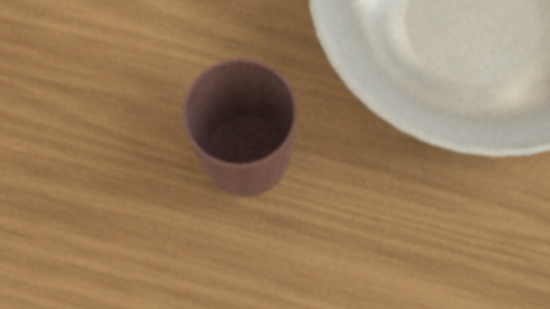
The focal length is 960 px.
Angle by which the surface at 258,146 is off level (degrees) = 0
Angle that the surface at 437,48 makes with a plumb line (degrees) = 90
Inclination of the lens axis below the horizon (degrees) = 73
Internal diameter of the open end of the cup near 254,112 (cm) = 5
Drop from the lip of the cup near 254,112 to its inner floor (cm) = 7
